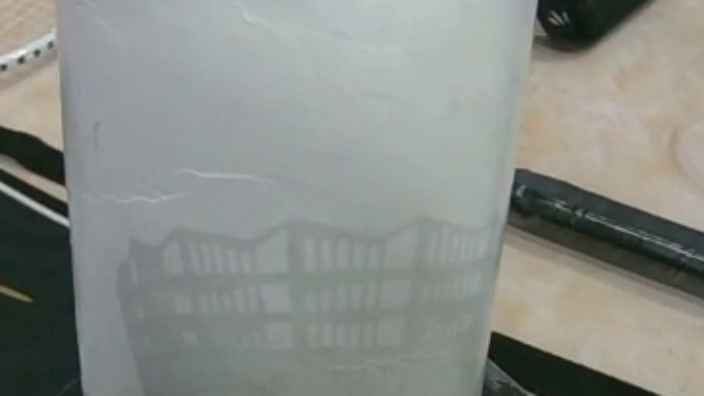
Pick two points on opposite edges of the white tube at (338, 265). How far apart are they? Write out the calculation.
Actual size ≈ 4.7 cm
Edge pixels: (74, 265), (497, 265)
Apparent size = 497 - 74 = 423 px
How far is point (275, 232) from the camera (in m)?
0.08
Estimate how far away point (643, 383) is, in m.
0.35
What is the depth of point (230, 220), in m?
0.08
